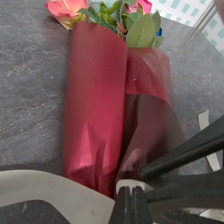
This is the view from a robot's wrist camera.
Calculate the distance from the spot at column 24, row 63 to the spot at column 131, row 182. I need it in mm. 135
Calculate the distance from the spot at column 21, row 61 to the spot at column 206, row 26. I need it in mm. 653
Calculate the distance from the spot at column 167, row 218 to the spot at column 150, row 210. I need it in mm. 13
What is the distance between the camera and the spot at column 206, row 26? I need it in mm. 571
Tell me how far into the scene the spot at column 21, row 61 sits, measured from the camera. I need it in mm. 159
